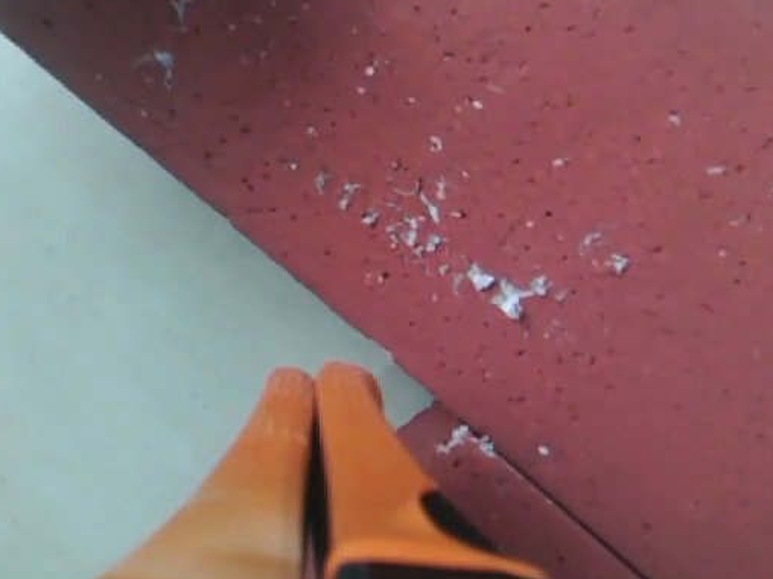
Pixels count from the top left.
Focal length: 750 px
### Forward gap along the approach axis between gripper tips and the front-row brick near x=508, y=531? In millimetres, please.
27 mm

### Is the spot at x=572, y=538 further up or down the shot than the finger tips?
down

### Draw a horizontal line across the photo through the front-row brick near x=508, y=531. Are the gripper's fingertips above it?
yes

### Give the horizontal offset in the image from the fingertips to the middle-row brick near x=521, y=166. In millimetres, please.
right: 44 mm

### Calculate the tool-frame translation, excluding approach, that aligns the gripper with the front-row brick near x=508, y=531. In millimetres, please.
right: 41 mm, down: 47 mm

